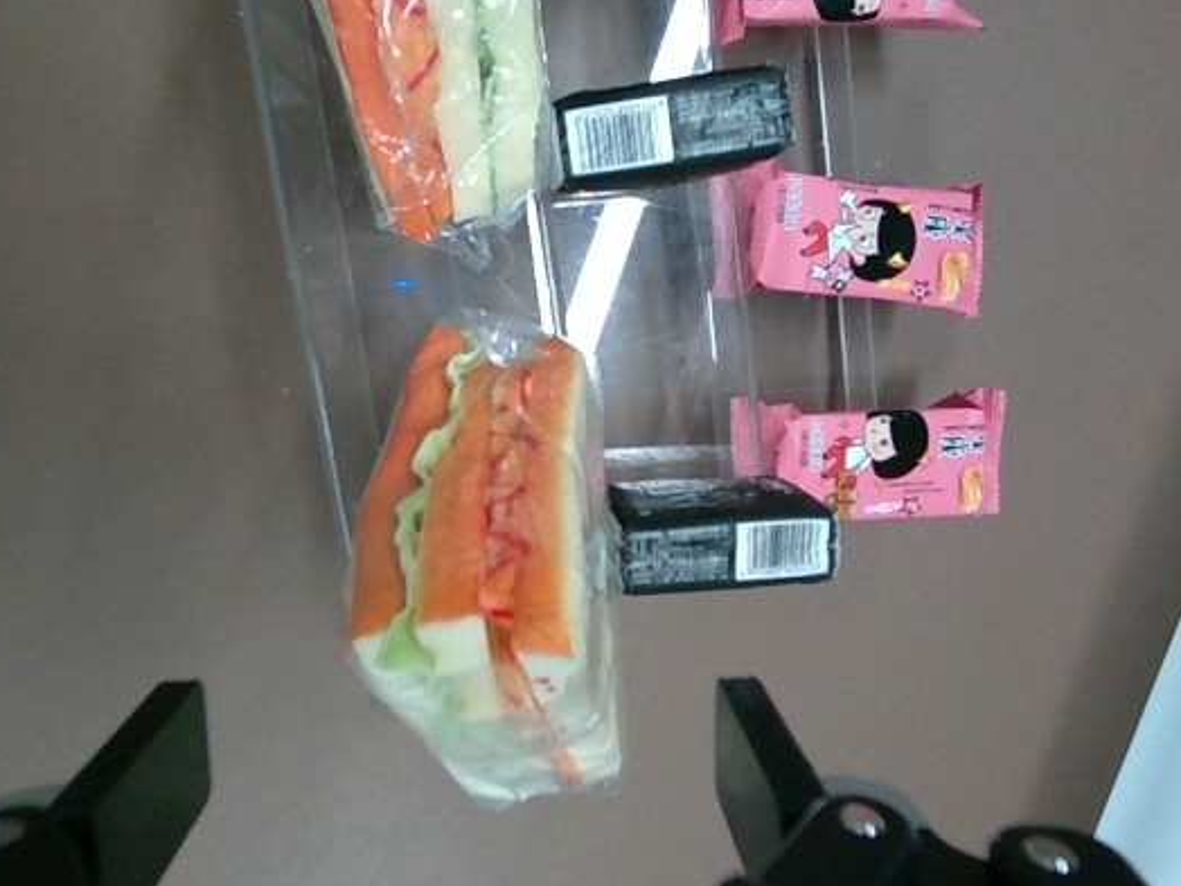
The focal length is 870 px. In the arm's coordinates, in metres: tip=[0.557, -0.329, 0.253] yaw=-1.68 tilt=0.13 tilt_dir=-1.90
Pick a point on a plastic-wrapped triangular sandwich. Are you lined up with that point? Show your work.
Plastic-wrapped triangular sandwich: pixel (481, 557)
Going straight down, the gripper lands at: (467, 665)
Error right in the image ~ 0.004 m
Error up in the image ~ 0.017 m
Image right, in the arm's axes = (cos(yaw), sin(yaw)) = (cos(-1.68), sin(-1.68)) = (-0.109, -0.994)
Image up, in the arm's axes = (-sin(yaw), cos(yaw)) = (0.994, -0.109)
Move = error right * image right + error up * image up = 0.004 * (-0.109, -0.994) + 0.017 * (0.994, -0.109) = (0.016, -0.006) m
Goal = tip + move = (0.557, -0.329) + (0.016, -0.006) = (0.573, -0.335) m
Length of the move = sqrt(0.016**2 + (-0.006)**2) = 0.017 m
Lined up (within 0.02 m)? 0.017 < 0.02, so yes
